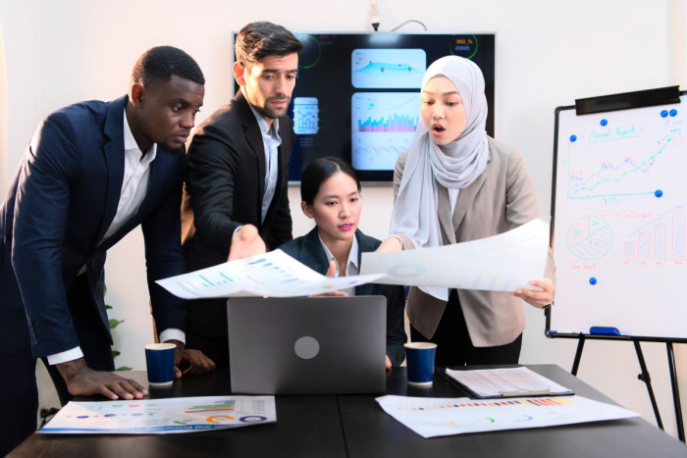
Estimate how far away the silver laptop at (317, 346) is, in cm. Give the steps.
Opposite edges: (228, 346), (386, 344)
True span ~ 32.5 cm
Span in the image = sqrt((386 - 228)**2 + (346 - 344)**2) = 158 px
Focal length ~ 660 px
Distance = focal length * true span / span in the image = 660 * 32.5 / 158 = 135.8 cm
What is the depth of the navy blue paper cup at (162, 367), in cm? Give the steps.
Opposite edges: (160, 343), (160, 386)
True span ~ 9.6 cm
Span in the image = 386 - 343 = 43 px
Distance = focal length * true span / span in the image = 660 * 9.6 / 43 = 147.3 cm
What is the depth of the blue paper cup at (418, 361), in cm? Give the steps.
Opposite edges: (420, 342), (420, 386)
True span ~ 9.7 cm
Span in the image = 386 - 342 = 44 px
Distance = focal length * true span / span in the image = 660 * 9.7 / 44 = 145.5 cm
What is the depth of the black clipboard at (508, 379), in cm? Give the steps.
Opposite edges: (443, 372), (573, 393)
True span ~ 26.9 cm
Span in the image = sqrt((573 - 443)**2 + (393 - 372)**2) = 132 px
Distance = focal length * true span / span in the image = 660 * 26.9 / 132 = 134.5 cm
